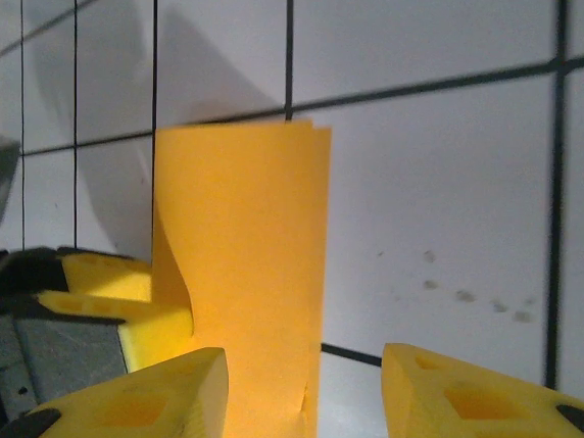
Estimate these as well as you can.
> What's the distance from my viewpoint to the paper at <244, 235>?
Close to 7 inches.
> What's the distance from my viewpoint to the spot at pixel <49, 16>?
Close to 13 inches.
> What's the distance from my viewpoint to the spot at pixel <558, 211>?
Close to 5 inches.
> What's the distance from my viewpoint to the spot at pixel <44, 19>?
Close to 13 inches.
> What's the distance from my viewpoint to the spot at pixel <54, 296>?
Close to 7 inches.
> What's the distance from my viewpoint to the spot at pixel <234, 260>?
Close to 8 inches.
> is the spot at pixel <575, 366> more distant from the lens than the spot at pixel <35, 105>
nope
